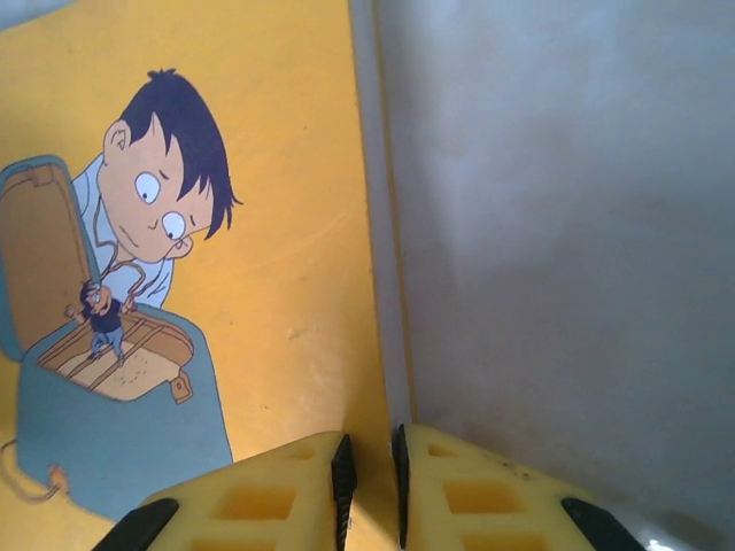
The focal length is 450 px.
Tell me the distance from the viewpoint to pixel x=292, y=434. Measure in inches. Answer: 3.7 in
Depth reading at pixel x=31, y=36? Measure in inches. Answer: 4.4 in
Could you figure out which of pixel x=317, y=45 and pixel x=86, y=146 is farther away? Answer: pixel x=86, y=146
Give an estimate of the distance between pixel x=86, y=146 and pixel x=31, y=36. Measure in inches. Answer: 1.3 in
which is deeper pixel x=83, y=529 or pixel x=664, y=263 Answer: pixel x=83, y=529
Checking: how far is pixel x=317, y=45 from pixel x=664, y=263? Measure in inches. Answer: 2.8 in
